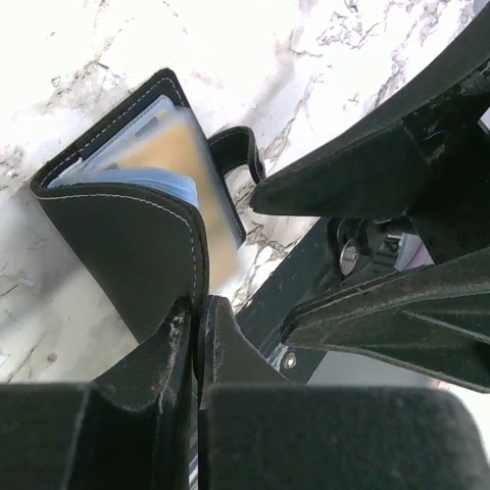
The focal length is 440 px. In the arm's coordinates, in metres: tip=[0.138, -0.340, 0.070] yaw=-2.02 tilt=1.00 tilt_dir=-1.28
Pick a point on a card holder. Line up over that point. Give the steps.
Card holder: at (98, 206)
Going straight down, the gripper lands at: (153, 288)
Error right in the picture ≈ -0.019 m
Error up in the picture ≈ 0.033 m
Picture right, in the arm's axes = (cos(yaw), sin(yaw)) = (cos(-2.02), sin(-2.02)) = (-0.434, -0.901)
Picture up, in the arm's axes = (-sin(yaw), cos(yaw)) = (0.901, -0.434)
Move = error right · picture right + error up · picture up = -0.019 · (-0.434, -0.901) + 0.033 · (0.901, -0.434) = (0.038, 0.003) m
Goal = tip + move = (0.138, -0.340) + (0.038, 0.003) = (0.176, -0.337) m
Distance to move = √(0.038² + 0.003²) = 0.038 m
Already lined up (within 0.02 m)? 0.038 ≥ 0.02, so no
